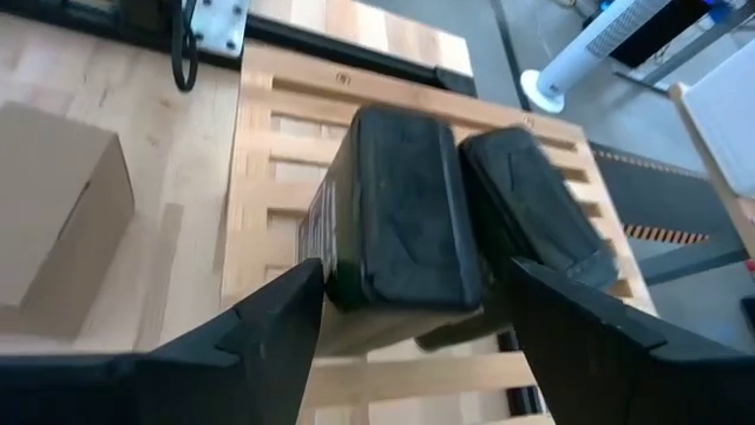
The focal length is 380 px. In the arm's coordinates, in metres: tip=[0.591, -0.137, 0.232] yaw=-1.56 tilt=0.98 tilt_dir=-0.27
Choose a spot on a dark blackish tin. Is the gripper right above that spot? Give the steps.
Dark blackish tin: pixel (401, 213)
Where the gripper would land: (412, 277)
Offset right in the picture ≈ -0.012 m
Offset up in the picture ≈ 0.009 m
Picture right, in the arm's axes = (cos(yaw), sin(yaw)) = (cos(-1.56), sin(-1.56)) = (0.011, -1.000)
Picture up, in the arm's axes = (-sin(yaw), cos(yaw)) = (1.000, 0.011)
Move = offset right × picture right + offset up × picture up = -0.012 × (0.011, -1.000) + 0.009 × (1.000, 0.011) = (0.009, 0.012) m
Goal = tip + move = (0.591, -0.137) + (0.009, 0.012) = (0.600, -0.125) m
Distance to move = √(0.009² + 0.012²) = 0.015 m
Lined up (within 0.02 m)? 0.015 < 0.02, so yes
